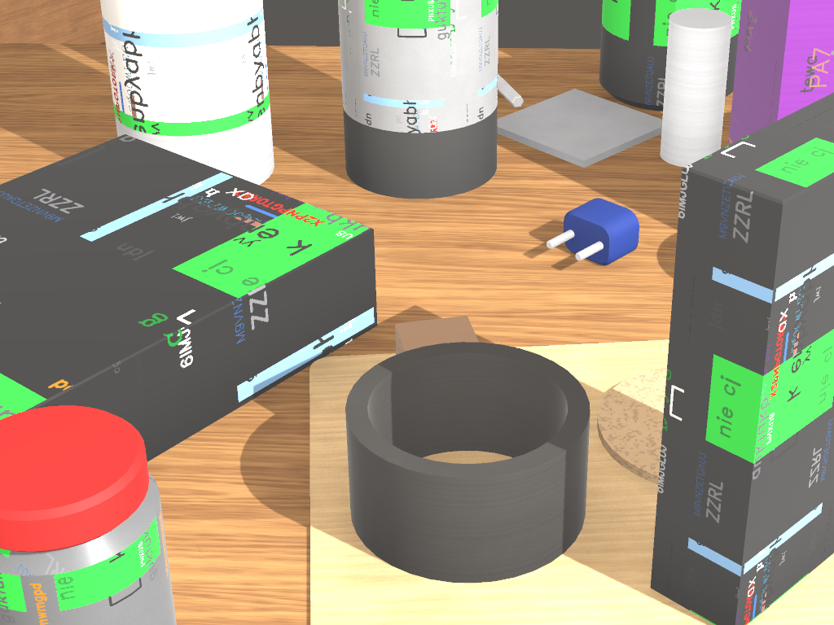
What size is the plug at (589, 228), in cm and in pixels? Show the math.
True size: about 3.9 cm
Edges: (565, 218), (635, 248)
Size in the image = sqrt((635 - 565)^2 + (248 - 218)^2) = 76 px
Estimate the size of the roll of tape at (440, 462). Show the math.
True size: about 9.0 cm
Edges: (348, 462), (587, 462)
Size in the image = 587 - 348 = 239 px
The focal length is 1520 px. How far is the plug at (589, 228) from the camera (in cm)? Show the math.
Depth = focal length * true size / size in the image = 1520 * 3.9 / 76 = 78.0 cm
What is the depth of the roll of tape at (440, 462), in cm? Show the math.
Depth = focal length * true size / size in the image = 1520 * 9.0 / 239 = 57.2 cm
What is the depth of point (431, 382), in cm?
61.3
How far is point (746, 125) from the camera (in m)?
0.777
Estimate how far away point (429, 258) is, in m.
0.785
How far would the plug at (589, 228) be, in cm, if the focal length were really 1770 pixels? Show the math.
Depth = focal length * true size / size in the image = 1770 * 3.9 / 76 = 90.8 cm
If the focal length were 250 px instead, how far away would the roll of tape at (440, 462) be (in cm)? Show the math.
Depth = focal length * true size / size in the image = 250 * 9.0 / 239 = 9.4 cm
